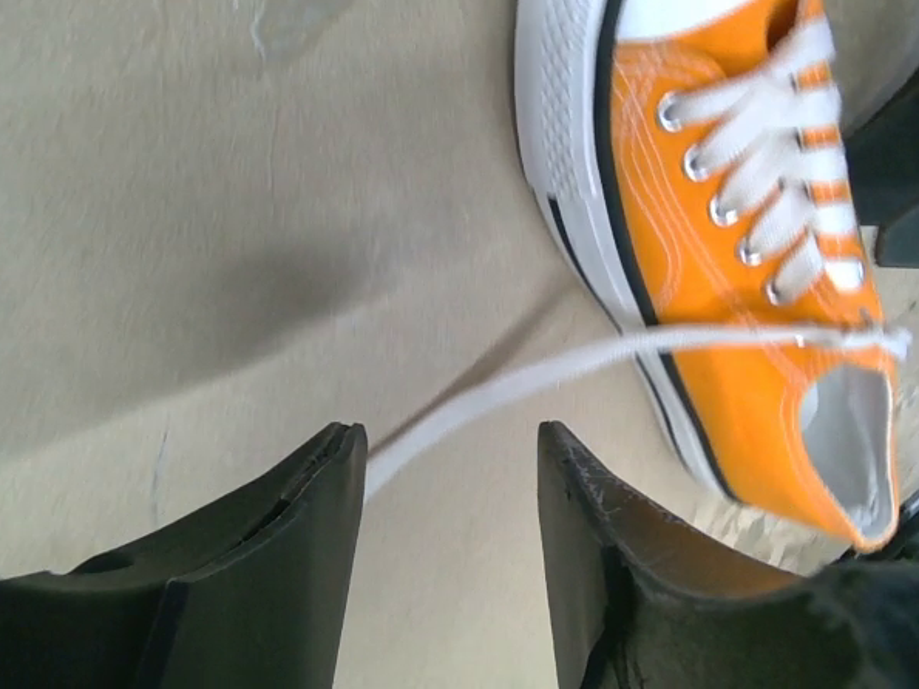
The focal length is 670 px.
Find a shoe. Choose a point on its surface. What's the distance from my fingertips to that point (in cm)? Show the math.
Where the fingertips would meet: at (449, 437), depth: about 14.8 cm
Shoe: at (677, 93), depth: about 16.1 cm
Ahead = object depth - fingertip depth = 16.1 - 14.8 = 1.3 cm
Right of the fingertips: about 5.5 cm
Down from the fingertips: about -8.1 cm
Distance = sqrt(ahead^2 + right^2 + down^2) = sqrt(1.3^2 + 5.5^2 + (-8.1)^2) = 9.9 cm
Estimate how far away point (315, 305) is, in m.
0.167
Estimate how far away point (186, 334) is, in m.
0.152
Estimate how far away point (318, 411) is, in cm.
17.9
